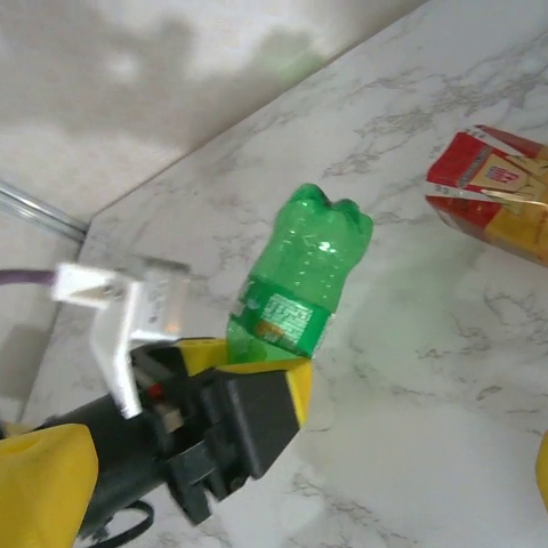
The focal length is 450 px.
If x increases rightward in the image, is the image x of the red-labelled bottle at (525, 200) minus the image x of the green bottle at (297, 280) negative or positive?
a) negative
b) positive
b

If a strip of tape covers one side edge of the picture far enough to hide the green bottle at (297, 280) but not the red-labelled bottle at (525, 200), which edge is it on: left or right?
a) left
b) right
a

